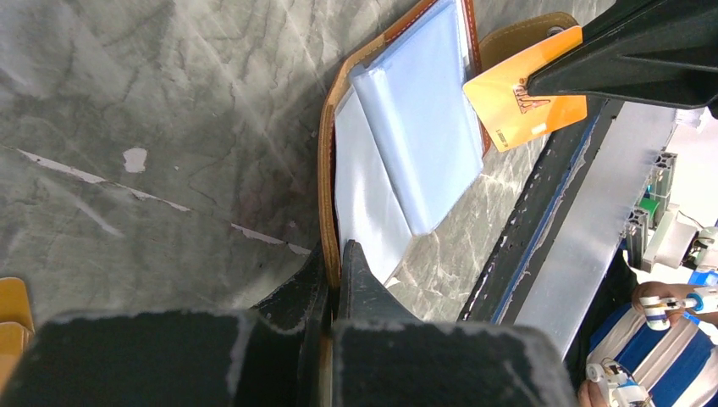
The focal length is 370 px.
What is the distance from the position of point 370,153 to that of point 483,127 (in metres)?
0.091

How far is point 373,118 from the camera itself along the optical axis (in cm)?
14.4

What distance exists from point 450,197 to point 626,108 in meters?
0.364

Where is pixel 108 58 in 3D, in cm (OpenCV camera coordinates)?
(-6.2, -3.7, 9.0)

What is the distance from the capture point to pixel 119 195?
10.1cm

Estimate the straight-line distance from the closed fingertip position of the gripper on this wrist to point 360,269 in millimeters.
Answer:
40

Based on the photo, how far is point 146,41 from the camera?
0.094m

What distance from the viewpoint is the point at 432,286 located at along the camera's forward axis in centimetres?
24.3

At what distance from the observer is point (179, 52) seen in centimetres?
10.0

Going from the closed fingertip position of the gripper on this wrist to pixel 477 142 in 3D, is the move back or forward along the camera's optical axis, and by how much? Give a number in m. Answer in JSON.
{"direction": "forward", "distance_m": 0.056}

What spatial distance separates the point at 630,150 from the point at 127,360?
63.8 centimetres

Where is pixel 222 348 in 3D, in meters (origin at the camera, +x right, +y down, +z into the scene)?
(-0.012, 0.013, 0.032)

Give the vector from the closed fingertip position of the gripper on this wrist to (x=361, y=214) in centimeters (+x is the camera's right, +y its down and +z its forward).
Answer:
(0.7, -1.4, 0.6)

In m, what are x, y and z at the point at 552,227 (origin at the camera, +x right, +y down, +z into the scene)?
(0.191, 0.022, 0.358)

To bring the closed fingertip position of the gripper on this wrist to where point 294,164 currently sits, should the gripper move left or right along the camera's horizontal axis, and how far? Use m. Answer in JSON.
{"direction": "left", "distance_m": 0.018}

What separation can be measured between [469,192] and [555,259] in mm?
247

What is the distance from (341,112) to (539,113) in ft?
0.423

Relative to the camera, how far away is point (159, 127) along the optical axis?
0.337ft

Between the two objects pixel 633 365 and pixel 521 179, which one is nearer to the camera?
pixel 521 179

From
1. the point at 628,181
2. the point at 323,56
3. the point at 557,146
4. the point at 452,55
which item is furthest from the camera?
the point at 628,181

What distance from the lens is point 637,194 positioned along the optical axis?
2.185 ft

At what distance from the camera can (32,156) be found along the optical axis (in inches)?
3.39

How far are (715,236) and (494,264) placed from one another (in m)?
0.875

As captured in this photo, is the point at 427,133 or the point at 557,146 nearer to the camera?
the point at 427,133

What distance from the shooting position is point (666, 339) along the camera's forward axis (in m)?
0.888

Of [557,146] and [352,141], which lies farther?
[557,146]

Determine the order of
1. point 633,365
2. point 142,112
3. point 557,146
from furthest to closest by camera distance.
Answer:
point 633,365 → point 557,146 → point 142,112
